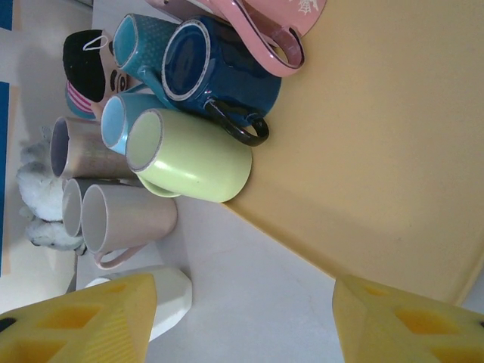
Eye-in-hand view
Placing cropped thumbnails of the pale mug near (123, 217) and the pink mug near (265, 23) side by side in their original left-to-right order, which would be at the right end, the pink mug near (265, 23) or the pale mug near (123, 217)? The pink mug
To slide the yellow tray near (367, 179) toward the centre of the photo, which side of it should I push, right or left? Right
Once the picture is given a quarter turn to the left, is the pink mug near (265, 23) positioned lower or higher than the green mug near (180, 154)? Higher
On the horizontal interval spanning the centers of the pale mug near (123, 217) and the dark blue mug near (212, 79), which end, right or left, is the dark blue mug near (212, 79) at? Right
